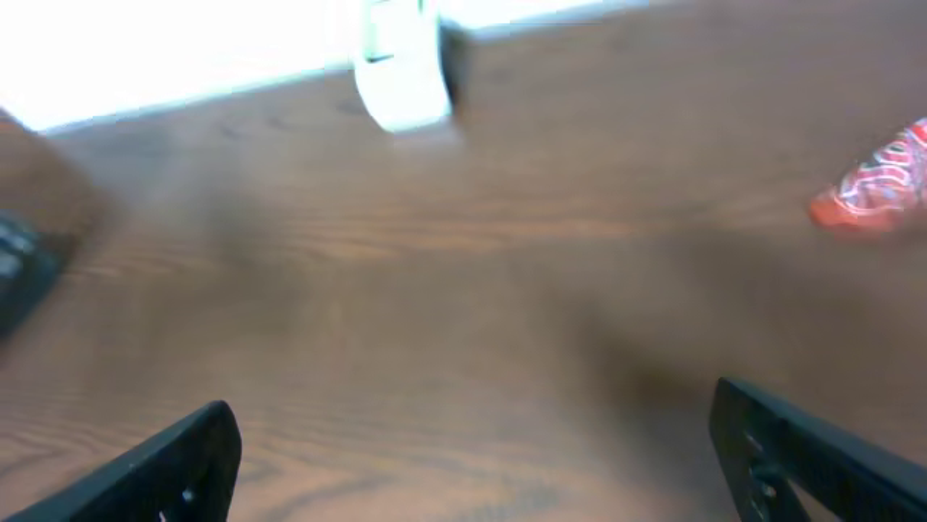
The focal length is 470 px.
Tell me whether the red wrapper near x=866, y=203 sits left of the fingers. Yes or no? no
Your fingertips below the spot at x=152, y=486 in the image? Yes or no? no
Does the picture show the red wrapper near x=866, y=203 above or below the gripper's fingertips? above
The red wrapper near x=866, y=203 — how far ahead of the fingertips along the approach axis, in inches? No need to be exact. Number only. 8
